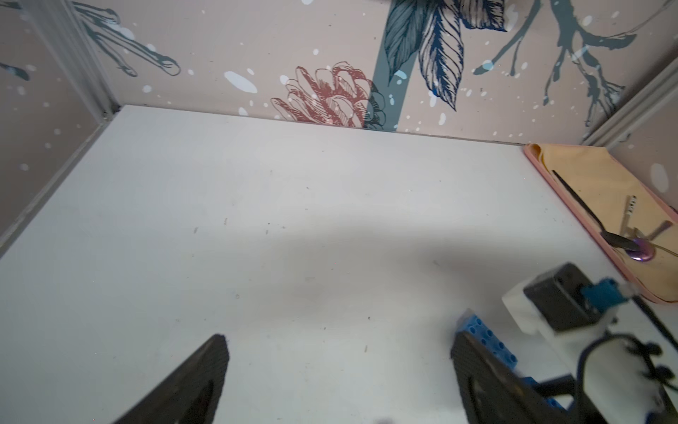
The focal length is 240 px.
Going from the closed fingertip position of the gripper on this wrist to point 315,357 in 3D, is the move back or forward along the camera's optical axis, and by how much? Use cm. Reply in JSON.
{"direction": "forward", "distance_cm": 17.5}

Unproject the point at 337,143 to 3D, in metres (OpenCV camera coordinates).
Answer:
(-0.001, -0.124, 0.499)

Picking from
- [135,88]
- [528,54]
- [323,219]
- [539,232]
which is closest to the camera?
[323,219]

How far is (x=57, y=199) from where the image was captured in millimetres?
332

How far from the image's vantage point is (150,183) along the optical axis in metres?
0.370

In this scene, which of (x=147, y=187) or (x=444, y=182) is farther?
(x=444, y=182)

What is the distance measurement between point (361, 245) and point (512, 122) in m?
0.562

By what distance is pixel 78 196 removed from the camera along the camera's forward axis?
34.0 centimetres

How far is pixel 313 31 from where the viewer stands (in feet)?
1.478

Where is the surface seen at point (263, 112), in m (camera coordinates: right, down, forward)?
(-0.166, -0.202, 0.538)

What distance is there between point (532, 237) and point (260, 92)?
595mm

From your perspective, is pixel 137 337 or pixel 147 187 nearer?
pixel 137 337

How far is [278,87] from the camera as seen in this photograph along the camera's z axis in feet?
1.674

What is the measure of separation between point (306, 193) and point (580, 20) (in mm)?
635

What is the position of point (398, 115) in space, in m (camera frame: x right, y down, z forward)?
(0.148, -0.209, 0.578)

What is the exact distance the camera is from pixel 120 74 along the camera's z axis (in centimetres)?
46.3

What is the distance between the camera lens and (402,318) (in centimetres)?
31.1

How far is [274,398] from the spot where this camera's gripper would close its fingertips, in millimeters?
209

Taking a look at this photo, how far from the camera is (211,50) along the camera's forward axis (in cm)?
45.3

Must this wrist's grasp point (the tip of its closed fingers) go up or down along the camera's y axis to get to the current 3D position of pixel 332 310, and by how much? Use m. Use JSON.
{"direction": "down", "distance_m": 0.072}

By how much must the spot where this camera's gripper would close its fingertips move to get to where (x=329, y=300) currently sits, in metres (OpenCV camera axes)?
(-0.010, 0.063, 0.214)

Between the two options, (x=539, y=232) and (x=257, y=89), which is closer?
(x=539, y=232)

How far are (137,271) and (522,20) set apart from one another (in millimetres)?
762

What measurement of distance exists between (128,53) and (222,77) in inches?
6.46

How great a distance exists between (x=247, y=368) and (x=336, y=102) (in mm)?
491

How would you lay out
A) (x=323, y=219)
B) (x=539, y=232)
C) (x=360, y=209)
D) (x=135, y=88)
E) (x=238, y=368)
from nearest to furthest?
(x=238, y=368) < (x=323, y=219) < (x=360, y=209) < (x=539, y=232) < (x=135, y=88)

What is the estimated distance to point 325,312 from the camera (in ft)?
0.985
